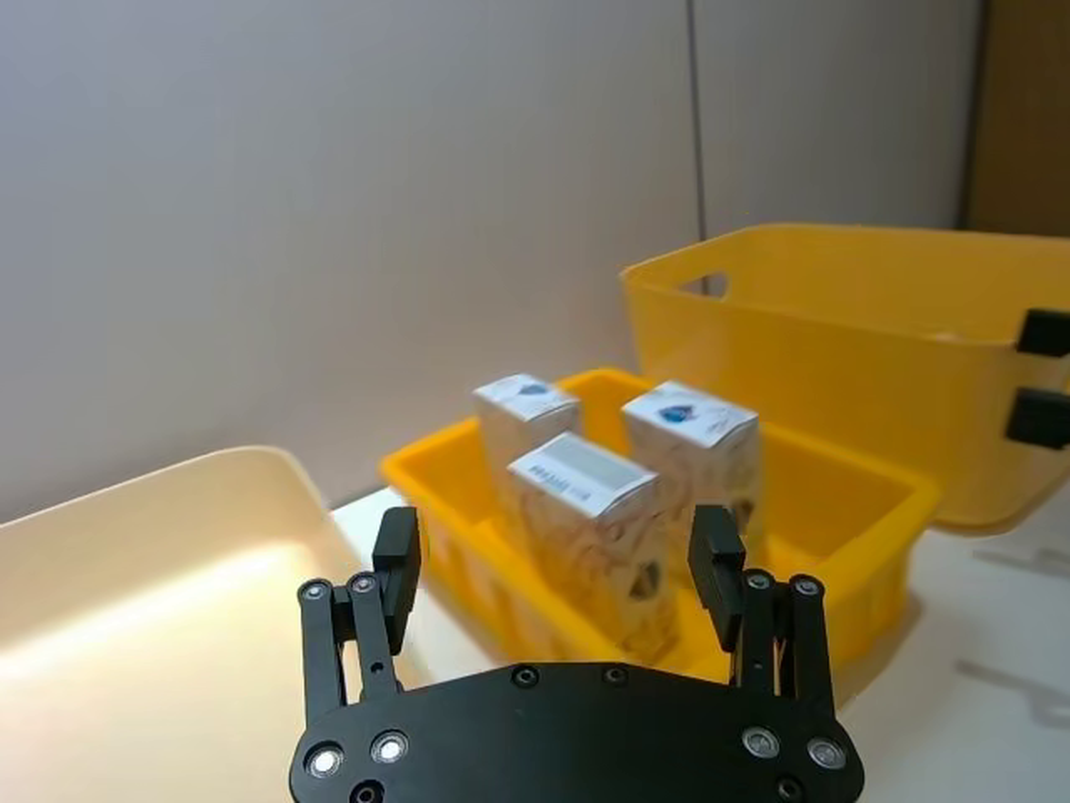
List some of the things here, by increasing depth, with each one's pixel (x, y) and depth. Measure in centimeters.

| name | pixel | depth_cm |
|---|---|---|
| small cardboard box | [589, 516] | 26.0 |
| small cardboard box | [703, 447] | 29.2 |
| yellow plastic bin | [841, 517] | 33.1 |
| yellow plastic bin | [895, 345] | 33.5 |
| small cardboard box | [517, 414] | 34.3 |
| beige plastic tray | [151, 644] | 37.5 |

